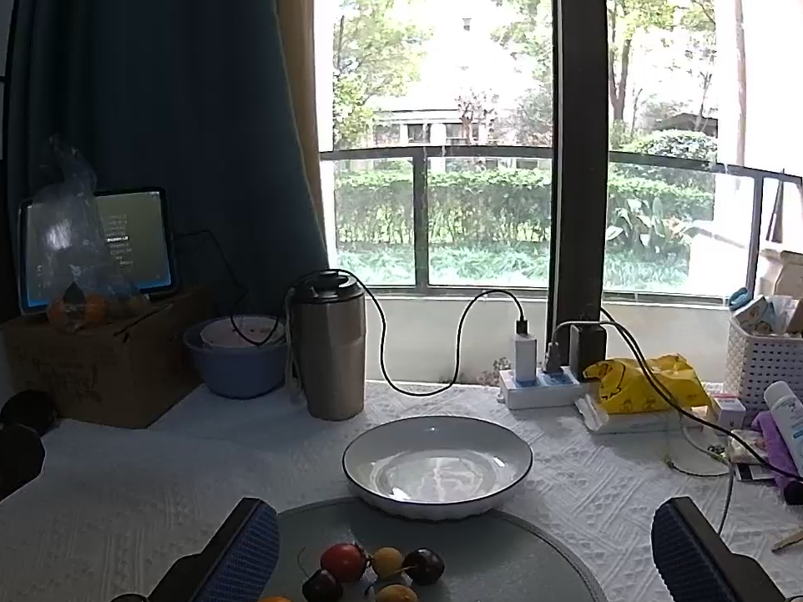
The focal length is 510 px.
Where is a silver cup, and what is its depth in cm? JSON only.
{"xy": [329, 347], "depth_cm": 57.2}
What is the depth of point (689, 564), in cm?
8.9
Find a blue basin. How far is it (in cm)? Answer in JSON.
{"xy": [235, 360], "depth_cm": 60.0}
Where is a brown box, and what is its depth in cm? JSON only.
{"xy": [98, 368], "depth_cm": 50.9}
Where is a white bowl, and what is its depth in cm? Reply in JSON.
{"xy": [437, 466], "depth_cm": 50.2}
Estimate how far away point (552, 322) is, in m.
0.759
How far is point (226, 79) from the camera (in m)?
0.566
